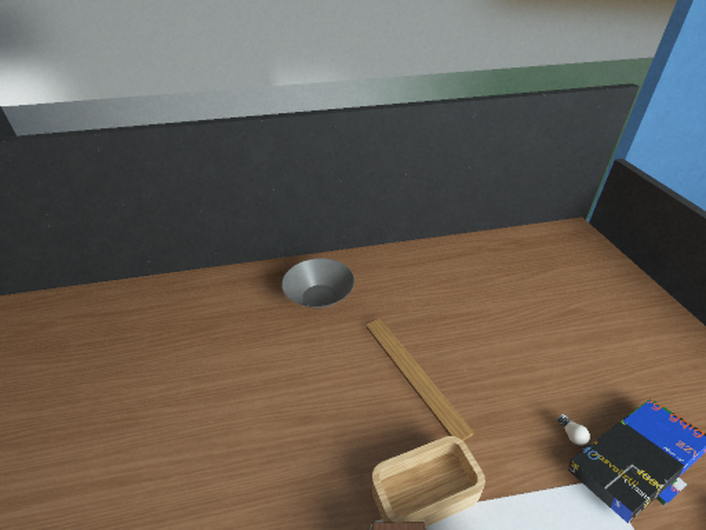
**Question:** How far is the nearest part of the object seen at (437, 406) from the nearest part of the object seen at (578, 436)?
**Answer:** About 0.120 m.

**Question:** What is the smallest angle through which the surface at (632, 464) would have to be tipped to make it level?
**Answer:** About 9 deg.

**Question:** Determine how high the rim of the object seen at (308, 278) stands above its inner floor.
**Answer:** About 0.039 m.

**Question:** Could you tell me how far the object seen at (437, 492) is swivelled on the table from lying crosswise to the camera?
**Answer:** About 21 deg.

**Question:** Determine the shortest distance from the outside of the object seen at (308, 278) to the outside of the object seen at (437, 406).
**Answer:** About 0.059 m.

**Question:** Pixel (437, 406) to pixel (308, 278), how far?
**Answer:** About 0.345 m.

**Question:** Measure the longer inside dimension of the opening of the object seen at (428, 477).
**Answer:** About 0.111 m.

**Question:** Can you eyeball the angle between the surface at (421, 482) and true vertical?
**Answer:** About 90 deg.

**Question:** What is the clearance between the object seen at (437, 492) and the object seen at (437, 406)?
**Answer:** About 0.012 m.

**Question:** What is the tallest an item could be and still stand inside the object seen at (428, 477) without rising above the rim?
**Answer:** About 0.030 m.

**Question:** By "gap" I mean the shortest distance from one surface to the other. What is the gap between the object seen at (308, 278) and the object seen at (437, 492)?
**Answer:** About 0.279 m.

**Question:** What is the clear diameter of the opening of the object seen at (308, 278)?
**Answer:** About 0.130 m.

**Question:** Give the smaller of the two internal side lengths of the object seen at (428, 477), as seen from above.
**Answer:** About 0.057 m.

